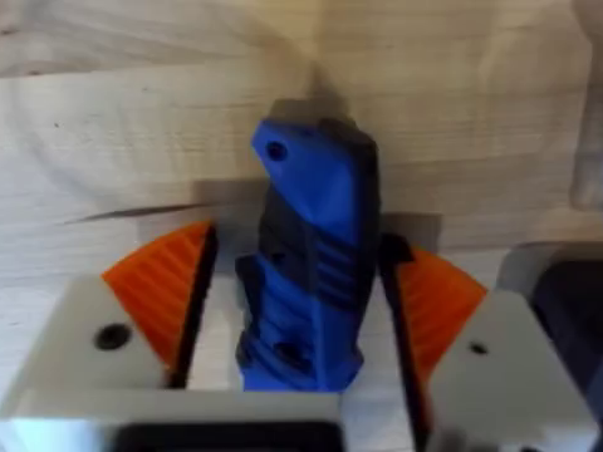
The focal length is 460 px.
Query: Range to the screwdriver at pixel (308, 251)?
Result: roughly 167 mm
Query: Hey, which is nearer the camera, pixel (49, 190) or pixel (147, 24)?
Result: pixel (147, 24)
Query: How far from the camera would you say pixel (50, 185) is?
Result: roughly 188 mm
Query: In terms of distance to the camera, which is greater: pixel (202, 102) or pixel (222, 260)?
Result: pixel (222, 260)
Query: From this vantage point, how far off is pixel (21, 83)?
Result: roughly 168 mm
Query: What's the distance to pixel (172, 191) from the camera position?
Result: roughly 192 mm
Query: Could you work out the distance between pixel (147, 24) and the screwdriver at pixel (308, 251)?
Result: roughly 99 mm
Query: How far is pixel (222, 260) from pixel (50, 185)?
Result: roughly 78 mm
